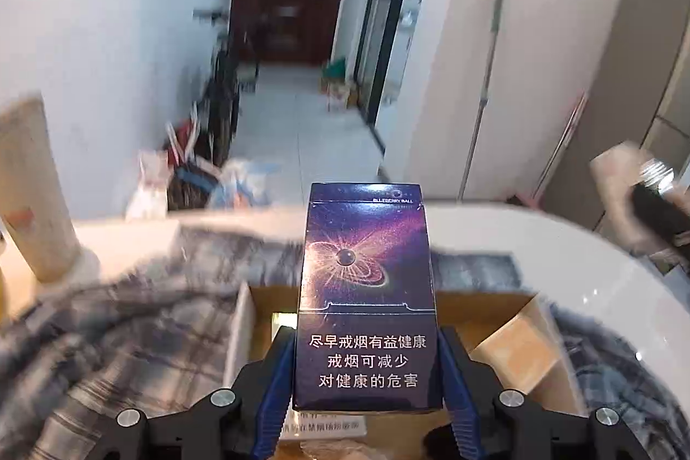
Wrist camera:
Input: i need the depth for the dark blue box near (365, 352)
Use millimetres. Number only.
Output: 106
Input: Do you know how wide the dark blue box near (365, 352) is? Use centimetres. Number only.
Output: 4.8
